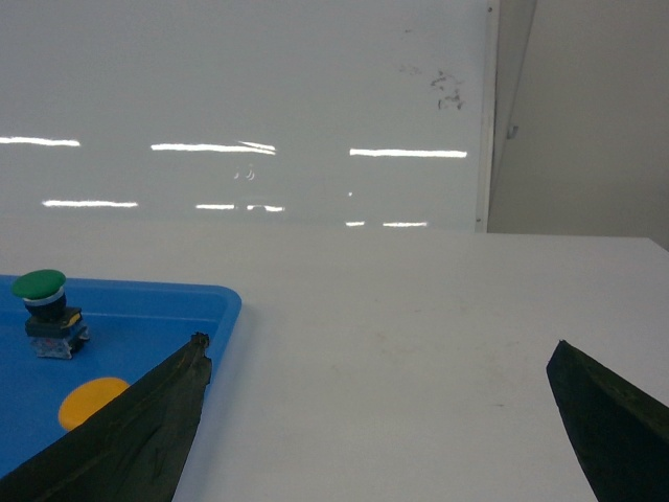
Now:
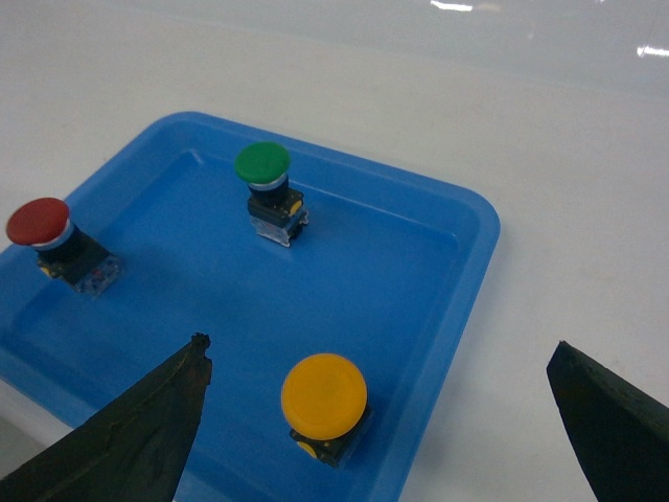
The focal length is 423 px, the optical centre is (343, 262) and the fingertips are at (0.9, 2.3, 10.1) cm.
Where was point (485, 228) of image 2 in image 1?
[230, 305]
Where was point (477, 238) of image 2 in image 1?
[225, 312]
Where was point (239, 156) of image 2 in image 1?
[15, 281]
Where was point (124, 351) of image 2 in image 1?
out of view
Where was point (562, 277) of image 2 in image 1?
[294, 330]
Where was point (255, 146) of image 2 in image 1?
[31, 273]
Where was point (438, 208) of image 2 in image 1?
[197, 304]
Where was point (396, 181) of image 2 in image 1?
[164, 291]
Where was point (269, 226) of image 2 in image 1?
[48, 342]
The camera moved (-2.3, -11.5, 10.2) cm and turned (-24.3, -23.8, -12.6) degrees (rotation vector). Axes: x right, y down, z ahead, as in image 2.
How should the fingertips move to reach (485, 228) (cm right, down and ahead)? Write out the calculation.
Match in image 1: (230, 305)
Lens distortion: small
Corrected for the turn = (230, 305) rotated by (24.3, 23.8, 12.6) degrees = (423, 113)
Shift in y = 113 - 228 = -115 px
Pixels from centre = 113 - 262 = -149 px
Depth = (focal length × move down - pixels from centre × move ahead) / shift = (423 × (-11.5) - (-149) × 10.2) / (-115) = (-4864.5 - (-1519.8)) / (-115) = -3344.7 / (-115) = 29.1 cm
Right of the camera = (x - centre x) × depth / focal length = (485 - 343) × 29.1 / 423 = 9.8 cm
Down from the camera = (y - centre y) × depth / focal length = (228 - 262) × 29.1 / 423 = -2.3 cm
Offset = (right, down, depth) - fingertips = (9.8, -2.3, 29.1) - (0.9, 2.3, 10.1) = (8.9, -4.6, 19.0) cm
Is that point where the fingertips would close? no
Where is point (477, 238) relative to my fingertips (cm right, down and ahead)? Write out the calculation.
Match in image 1: (225, 312)
Lens distortion: small
Corrected for the turn = (225, 312) rotated by (24.3, 23.8, 12.6) degrees = (417, 120)
Shift in y = 120 - 238 = -118 px
Pixels from centre = 120 - 262 = -142 px
Depth = (focal length × move down - pixels from centre × move ahead) / shift = (423 × (-11.5) - (-142) × 10.2) / (-118) = (-4864.5 - (-1448.4)) / (-118) = -3416.1 / (-118) = 28.9 cm
Right of the camera = (x - centre x) × depth / focal length = (477 - 343) × 28.9 / 423 = 9.2 cm
Down from the camera = (y - centre y) × depth / focal length = (238 - 262) × 28.9 / 423 = -1.6 cm
Offset = (right, down, depth) - fingertips = (9.2, -1.6, 28.9) - (0.9, 2.3, 10.1) = (8.3, -3.9, 18.8) cm
Is that point where the fingertips would close? no
